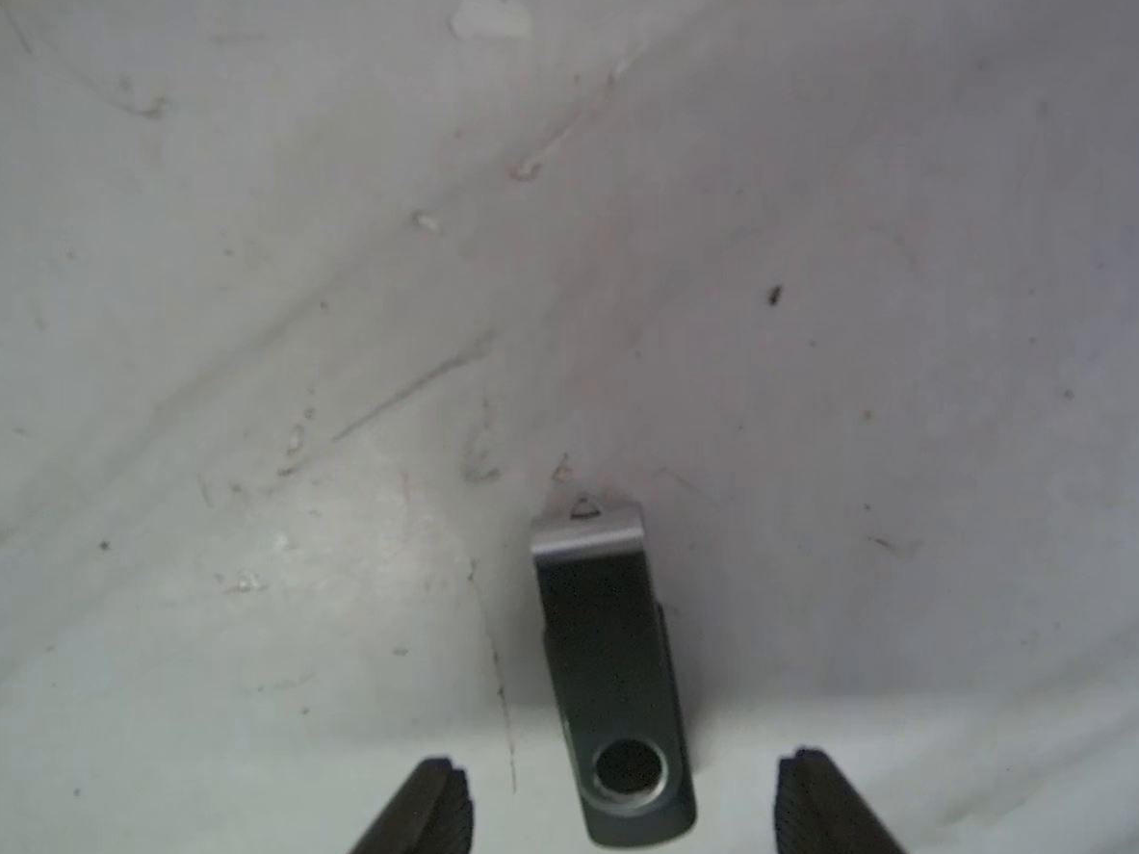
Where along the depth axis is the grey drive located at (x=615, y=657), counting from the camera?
Around 3.8 inches.
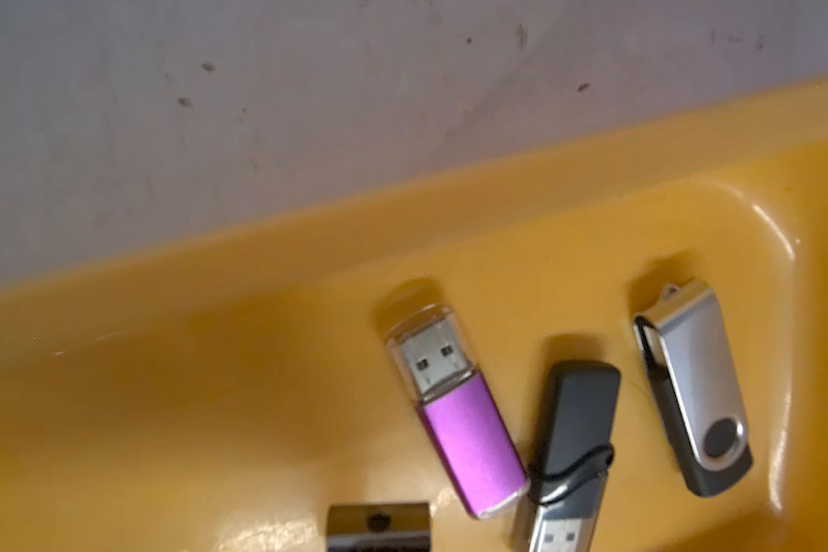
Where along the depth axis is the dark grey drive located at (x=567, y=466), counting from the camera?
Around 5.0 inches.
